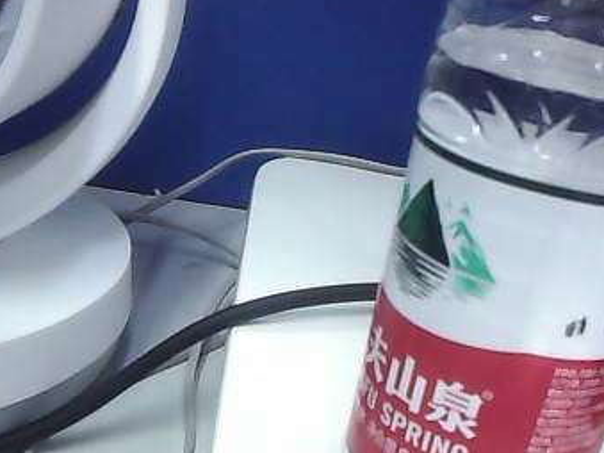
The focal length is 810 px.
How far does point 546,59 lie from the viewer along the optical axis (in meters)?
0.163

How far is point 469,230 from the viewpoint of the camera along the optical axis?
17.4cm

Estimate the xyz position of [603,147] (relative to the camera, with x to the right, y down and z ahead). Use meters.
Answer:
(0.058, -0.015, 0.162)

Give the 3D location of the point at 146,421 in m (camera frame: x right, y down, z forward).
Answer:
(-0.069, 0.087, 0.352)

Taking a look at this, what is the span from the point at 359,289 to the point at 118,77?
0.447 ft

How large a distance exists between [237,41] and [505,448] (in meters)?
0.388

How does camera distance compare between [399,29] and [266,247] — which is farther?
[399,29]

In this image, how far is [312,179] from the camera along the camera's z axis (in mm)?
478

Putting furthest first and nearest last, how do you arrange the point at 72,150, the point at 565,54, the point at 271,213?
1. the point at 271,213
2. the point at 72,150
3. the point at 565,54

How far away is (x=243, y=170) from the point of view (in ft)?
1.834

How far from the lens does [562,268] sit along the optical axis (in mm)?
169

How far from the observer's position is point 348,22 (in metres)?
0.519

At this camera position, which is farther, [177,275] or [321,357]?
[177,275]

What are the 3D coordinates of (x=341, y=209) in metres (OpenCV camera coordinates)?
(0.021, -0.009, 0.441)

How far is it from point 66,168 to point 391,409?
199mm

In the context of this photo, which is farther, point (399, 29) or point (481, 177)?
point (399, 29)

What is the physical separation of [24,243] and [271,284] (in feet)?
0.386

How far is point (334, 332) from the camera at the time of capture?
0.331 meters

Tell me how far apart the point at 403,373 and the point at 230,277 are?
0.296m

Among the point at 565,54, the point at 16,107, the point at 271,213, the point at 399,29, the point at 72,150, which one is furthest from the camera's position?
the point at 399,29

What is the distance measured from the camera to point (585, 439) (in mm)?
190

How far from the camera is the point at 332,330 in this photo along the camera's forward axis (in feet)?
1.088
